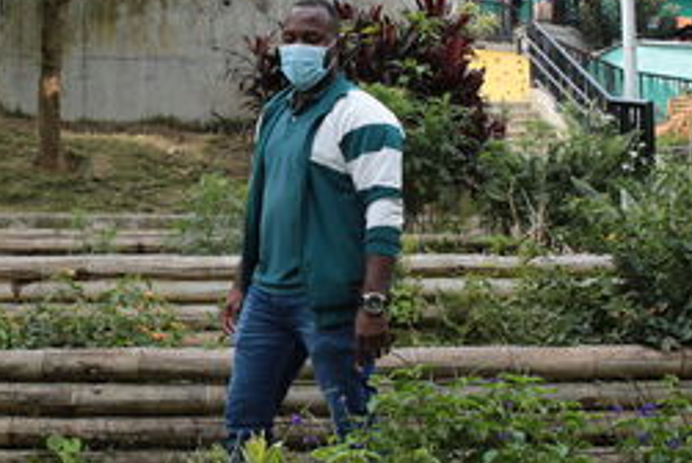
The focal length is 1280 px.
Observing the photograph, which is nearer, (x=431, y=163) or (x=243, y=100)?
(x=431, y=163)

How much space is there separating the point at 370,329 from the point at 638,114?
684 cm

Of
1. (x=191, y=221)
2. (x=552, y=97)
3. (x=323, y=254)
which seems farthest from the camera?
(x=552, y=97)

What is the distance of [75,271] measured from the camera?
24.7 feet

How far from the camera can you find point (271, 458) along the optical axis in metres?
3.41

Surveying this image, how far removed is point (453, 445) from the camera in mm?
3361

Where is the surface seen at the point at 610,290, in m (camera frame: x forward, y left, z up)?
(7.15, -1.42, -0.32)

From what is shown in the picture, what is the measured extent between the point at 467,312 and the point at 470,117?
2648 millimetres

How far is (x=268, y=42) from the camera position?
1228cm

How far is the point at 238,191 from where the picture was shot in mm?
9642

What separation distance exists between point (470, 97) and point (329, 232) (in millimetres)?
6044

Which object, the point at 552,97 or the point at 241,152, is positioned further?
the point at 552,97

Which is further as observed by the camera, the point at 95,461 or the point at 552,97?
the point at 552,97

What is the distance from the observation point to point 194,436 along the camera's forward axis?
19.6 ft

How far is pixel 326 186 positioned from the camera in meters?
4.48

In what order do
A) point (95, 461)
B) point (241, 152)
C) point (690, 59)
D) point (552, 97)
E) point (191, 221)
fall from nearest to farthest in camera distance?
point (95, 461) → point (191, 221) → point (241, 152) → point (552, 97) → point (690, 59)

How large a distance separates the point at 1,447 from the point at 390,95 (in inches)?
164

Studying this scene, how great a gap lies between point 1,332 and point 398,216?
3053 millimetres

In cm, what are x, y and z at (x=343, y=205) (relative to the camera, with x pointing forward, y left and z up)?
(448, 1, 9)

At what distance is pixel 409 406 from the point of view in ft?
11.1

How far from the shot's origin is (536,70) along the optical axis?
22001 mm

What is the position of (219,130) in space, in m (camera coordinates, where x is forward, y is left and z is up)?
(13.89, 1.38, 1.10)

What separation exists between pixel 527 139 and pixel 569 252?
1738 millimetres
